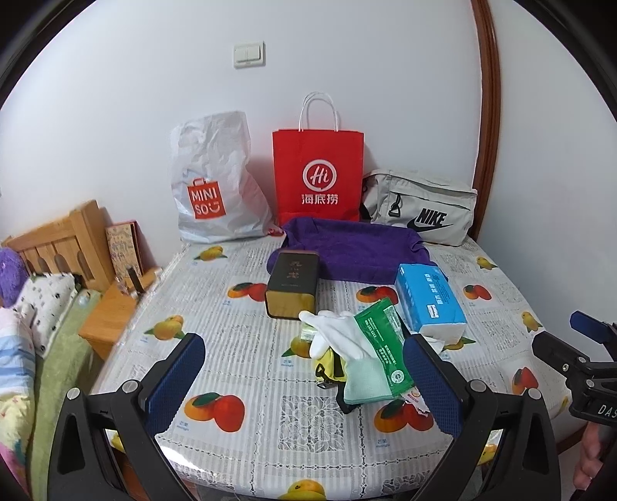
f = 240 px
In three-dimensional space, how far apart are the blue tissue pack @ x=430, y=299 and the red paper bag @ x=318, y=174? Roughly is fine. approximately 41 cm
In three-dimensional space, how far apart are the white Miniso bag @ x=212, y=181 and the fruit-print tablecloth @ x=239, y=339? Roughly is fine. approximately 35 cm
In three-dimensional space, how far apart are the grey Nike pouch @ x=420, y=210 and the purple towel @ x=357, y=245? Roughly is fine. approximately 21 cm
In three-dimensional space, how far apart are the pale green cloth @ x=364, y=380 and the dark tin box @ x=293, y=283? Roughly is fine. approximately 18 cm
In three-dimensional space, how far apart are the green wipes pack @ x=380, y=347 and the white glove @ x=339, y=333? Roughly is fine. approximately 6 cm
